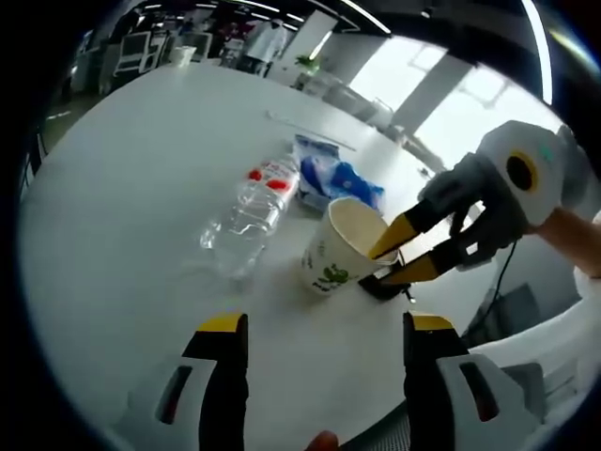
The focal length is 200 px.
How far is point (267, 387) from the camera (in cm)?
11.3
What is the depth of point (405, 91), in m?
2.533
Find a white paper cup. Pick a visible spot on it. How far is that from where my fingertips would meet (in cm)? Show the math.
Where the fingertips would meet: pixel (316, 308), depth: about 12.4 cm
White paper cup: pixel (334, 260), depth: about 15.0 cm
Ahead = object depth - fingertip depth = 15.0 - 12.4 = 2.6 cm
Right of the fingertips: about 1.4 cm
Down from the fingertips: about -2.9 cm
Total distance = sqrt(ahead^2 + right^2 + down^2) = sqrt(2.6^2 + 1.4^2 + (-2.9)^2) = 4.1 cm
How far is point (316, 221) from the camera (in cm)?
26.5
